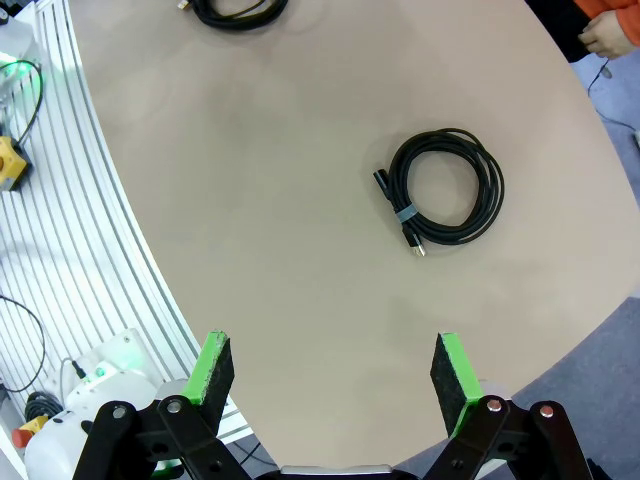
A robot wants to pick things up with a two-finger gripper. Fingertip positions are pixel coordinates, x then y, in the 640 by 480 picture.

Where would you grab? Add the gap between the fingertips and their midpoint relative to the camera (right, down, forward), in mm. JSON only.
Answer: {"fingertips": [[464, 178], [499, 160]], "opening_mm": 52, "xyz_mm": [179, -88, 371]}

